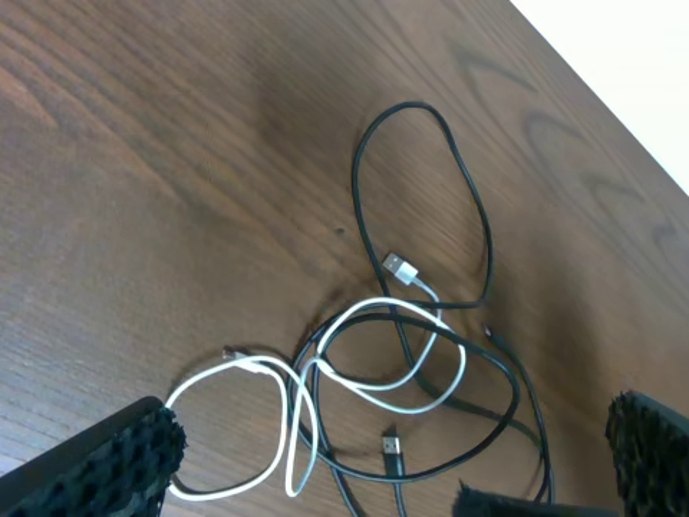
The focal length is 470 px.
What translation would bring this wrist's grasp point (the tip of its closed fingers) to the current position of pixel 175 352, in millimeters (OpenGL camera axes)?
(-108, -22, -192)

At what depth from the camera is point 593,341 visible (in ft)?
1.48

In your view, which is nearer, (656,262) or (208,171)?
(208,171)

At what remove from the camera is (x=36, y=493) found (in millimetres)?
65

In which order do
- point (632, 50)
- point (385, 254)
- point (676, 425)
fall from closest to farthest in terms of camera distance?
point (676, 425), point (385, 254), point (632, 50)

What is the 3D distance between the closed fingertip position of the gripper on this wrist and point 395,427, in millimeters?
267

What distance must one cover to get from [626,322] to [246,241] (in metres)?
0.41

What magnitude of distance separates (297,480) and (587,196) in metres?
0.39

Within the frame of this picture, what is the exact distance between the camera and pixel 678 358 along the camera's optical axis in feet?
1.69

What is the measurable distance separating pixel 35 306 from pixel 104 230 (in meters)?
0.05

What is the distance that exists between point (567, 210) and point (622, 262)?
10.1cm

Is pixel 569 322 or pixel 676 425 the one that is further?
pixel 569 322

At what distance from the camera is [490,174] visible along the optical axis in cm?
41.2

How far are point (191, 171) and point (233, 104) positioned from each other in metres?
0.06

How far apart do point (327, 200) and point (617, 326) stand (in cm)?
35.0

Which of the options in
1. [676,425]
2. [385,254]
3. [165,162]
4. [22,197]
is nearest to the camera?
[676,425]

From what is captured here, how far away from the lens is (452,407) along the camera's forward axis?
1.206ft

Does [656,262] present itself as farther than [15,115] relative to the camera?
Yes

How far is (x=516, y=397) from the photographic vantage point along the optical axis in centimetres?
39.5

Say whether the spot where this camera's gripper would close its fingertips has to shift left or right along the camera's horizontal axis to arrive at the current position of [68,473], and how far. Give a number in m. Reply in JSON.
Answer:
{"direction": "left", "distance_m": 0.048}

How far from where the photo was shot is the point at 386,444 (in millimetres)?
336

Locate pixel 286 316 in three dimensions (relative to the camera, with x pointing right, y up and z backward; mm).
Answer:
(-38, -39, -318)

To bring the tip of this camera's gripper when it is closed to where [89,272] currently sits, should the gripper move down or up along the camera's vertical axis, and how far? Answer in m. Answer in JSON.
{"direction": "up", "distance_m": 0.026}

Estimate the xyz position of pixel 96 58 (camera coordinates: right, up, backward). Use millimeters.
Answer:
(-143, 117, -286)

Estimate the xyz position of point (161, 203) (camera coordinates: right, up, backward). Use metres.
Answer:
(-0.109, 0.033, -0.293)

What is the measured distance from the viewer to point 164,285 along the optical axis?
28.8 centimetres

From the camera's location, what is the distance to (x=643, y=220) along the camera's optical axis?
0.51 meters
